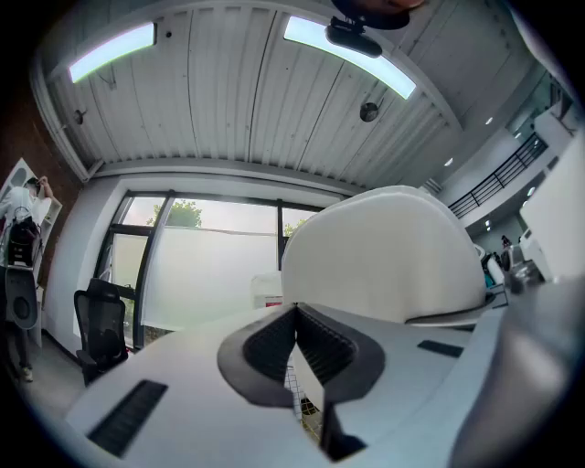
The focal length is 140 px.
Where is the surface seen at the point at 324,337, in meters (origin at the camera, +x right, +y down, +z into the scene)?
(0.018, 0.062, 0.070)

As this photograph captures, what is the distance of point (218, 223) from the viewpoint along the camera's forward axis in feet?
5.559

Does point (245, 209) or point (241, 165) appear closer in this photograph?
point (241, 165)

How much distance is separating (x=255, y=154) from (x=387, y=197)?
191.7 centimetres

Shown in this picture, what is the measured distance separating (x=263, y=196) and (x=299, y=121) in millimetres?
1092

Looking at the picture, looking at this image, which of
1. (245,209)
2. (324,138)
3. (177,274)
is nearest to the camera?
(177,274)

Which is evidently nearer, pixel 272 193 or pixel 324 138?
pixel 324 138

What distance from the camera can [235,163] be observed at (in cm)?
164.7

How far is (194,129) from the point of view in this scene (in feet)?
3.846

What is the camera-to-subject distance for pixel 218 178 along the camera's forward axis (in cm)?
160.0

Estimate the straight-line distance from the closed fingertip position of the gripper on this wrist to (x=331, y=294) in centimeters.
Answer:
6.9

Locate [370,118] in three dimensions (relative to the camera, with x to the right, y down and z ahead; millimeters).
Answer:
(683, -1030, 902)

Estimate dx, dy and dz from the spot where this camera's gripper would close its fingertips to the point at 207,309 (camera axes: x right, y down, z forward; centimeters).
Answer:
(-93.5, 76.1, 113.8)

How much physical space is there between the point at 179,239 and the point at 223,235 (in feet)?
1.891

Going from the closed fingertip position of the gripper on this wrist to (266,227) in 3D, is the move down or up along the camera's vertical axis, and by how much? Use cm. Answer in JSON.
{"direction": "up", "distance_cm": 15.8}

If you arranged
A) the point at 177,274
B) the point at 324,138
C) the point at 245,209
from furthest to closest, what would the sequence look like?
the point at 245,209
the point at 324,138
the point at 177,274

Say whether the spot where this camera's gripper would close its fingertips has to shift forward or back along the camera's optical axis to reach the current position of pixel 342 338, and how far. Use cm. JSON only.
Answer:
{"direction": "back", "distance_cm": 5.1}

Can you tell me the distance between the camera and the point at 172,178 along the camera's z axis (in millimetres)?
1425

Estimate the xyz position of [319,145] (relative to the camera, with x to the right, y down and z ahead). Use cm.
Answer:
(33.5, -114.2, 156.8)

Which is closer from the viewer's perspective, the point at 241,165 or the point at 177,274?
the point at 177,274

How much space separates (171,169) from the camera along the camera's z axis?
1393 millimetres

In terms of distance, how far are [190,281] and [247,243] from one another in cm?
80.8

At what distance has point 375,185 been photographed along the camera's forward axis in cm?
221.1

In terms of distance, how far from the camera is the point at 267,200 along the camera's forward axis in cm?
201.4

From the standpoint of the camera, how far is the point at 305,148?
1605mm

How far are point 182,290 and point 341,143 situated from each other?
2611 millimetres

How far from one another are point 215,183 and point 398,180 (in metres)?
3.032
